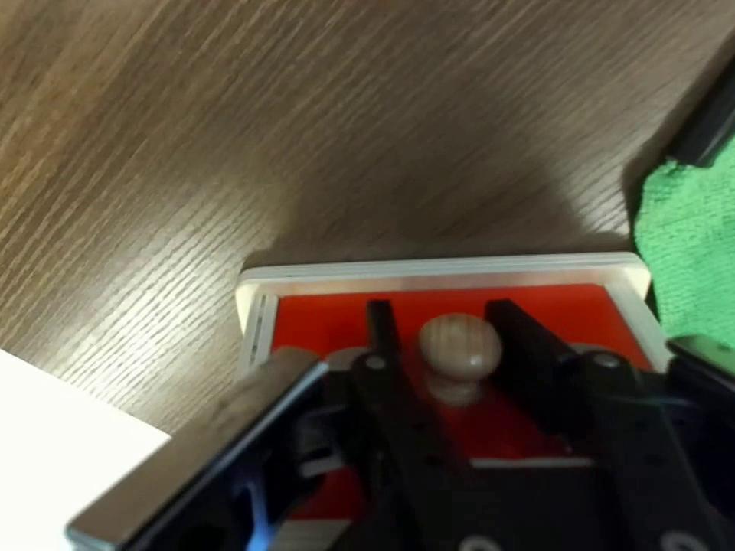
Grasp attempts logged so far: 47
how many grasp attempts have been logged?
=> 47 grasp attempts have been logged so far.
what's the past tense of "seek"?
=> Sought
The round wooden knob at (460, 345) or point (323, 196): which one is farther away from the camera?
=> point (323, 196)
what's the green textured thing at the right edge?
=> A green cloth
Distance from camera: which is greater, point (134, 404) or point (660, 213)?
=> point (134, 404)
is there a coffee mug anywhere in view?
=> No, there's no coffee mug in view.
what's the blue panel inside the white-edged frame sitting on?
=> The panel is red, not blue; it's on a wood-grain surface
